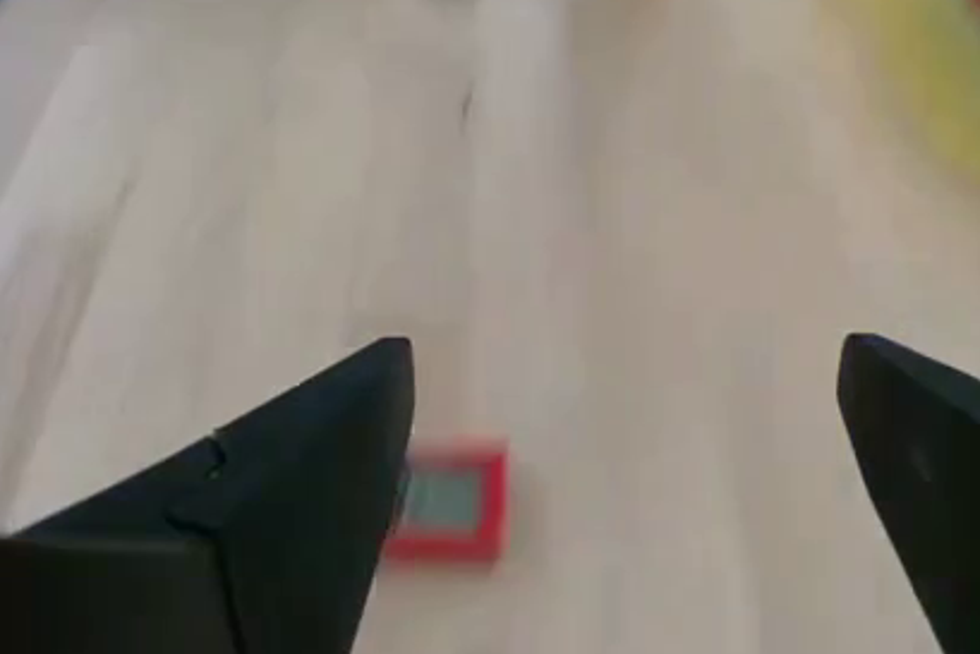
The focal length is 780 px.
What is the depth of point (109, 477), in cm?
25.5
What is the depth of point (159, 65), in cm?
37.4
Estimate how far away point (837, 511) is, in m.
0.279
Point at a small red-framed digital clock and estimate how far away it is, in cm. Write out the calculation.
Position in the image: (449, 530)
Endpoints: (445, 449), (445, 561)
Size in pixels = 561 - 449 = 112 px
Actual size ≈ 3.7 cm
Distance from the camera = focal length × actual size / size in pixels = 780 × 3.7 / 112 = 25.8 cm
